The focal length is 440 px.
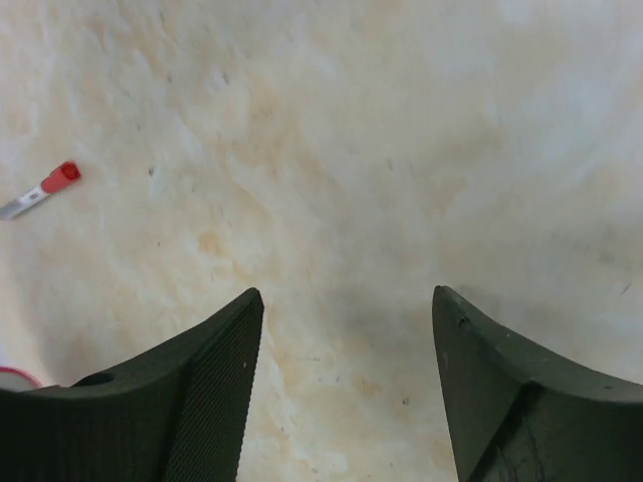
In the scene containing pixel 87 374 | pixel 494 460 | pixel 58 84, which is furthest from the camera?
pixel 87 374

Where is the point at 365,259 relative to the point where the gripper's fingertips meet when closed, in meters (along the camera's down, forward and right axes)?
(-0.011, 0.036, 0.010)

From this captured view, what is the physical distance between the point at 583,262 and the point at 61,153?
32.0cm

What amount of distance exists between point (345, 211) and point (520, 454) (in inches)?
4.96

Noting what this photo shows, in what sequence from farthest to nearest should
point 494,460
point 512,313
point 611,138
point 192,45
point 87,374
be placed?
1. point 87,374
2. point 192,45
3. point 512,313
4. point 611,138
5. point 494,460

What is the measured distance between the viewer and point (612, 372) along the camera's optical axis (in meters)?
0.14

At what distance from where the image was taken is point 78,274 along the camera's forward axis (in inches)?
13.26

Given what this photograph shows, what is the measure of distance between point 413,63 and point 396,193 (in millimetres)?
48

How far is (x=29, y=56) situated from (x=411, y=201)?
286mm

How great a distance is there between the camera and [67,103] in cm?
28.7

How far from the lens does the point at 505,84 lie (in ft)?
0.45

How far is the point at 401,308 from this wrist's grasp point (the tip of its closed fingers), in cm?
4.1

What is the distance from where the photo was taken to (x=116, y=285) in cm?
31.0

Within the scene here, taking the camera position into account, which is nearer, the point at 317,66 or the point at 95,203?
the point at 317,66

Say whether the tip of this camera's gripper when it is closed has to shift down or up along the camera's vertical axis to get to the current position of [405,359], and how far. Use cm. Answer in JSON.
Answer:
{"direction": "down", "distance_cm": 3.2}

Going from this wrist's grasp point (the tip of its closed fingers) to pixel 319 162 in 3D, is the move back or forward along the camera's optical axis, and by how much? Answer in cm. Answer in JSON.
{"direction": "forward", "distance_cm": 3.7}

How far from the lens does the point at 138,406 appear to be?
0.06 metres

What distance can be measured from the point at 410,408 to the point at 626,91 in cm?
14.6

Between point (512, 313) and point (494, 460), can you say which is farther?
point (512, 313)

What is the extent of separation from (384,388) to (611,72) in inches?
5.90

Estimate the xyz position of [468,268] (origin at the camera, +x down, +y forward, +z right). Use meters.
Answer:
(0.010, 0.160, 0.055)

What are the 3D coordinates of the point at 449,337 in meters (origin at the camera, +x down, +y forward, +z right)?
(0.028, 0.121, 0.036)

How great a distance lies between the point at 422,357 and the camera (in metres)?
0.18

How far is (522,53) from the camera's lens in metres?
0.13

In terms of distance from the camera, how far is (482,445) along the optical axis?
0.298 ft

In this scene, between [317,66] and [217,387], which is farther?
[317,66]

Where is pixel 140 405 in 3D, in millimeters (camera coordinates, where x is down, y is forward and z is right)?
(24, 64, -26)
